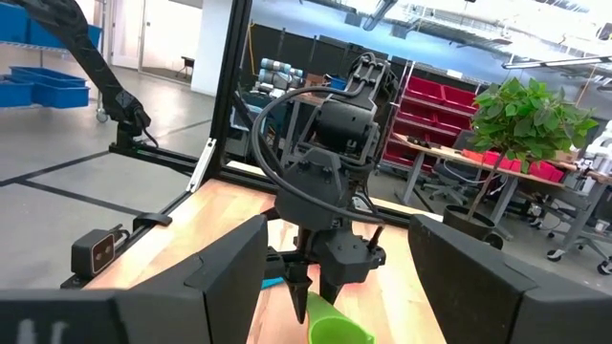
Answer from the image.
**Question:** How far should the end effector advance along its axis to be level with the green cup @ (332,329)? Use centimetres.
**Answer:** about 18.4 cm

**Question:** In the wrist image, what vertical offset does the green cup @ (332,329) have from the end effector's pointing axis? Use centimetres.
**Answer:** down by 24.5 cm

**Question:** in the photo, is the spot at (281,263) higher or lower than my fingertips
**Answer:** lower

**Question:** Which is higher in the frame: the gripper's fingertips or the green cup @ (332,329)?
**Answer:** the gripper's fingertips

